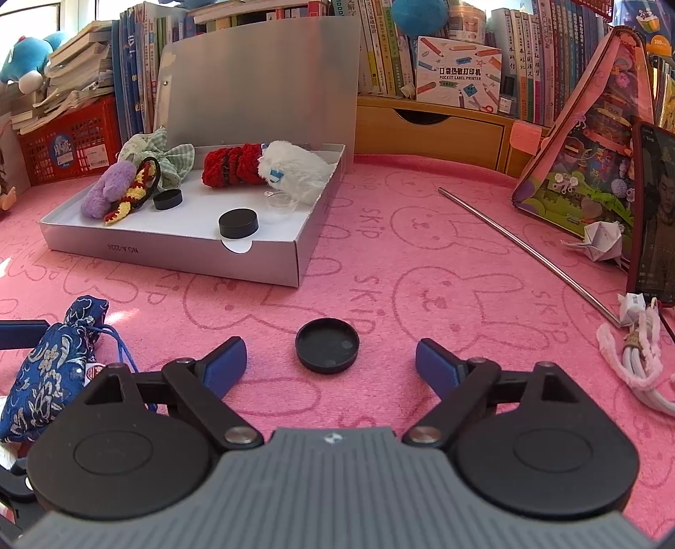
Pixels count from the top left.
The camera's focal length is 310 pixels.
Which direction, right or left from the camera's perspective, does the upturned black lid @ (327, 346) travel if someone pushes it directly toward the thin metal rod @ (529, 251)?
right

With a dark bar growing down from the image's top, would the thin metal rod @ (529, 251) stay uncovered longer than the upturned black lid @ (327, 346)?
no

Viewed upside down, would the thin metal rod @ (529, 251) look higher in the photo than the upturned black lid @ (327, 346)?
no

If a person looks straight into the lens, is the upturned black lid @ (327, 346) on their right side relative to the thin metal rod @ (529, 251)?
yes

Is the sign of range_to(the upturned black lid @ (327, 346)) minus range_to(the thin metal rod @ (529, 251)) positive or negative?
negative

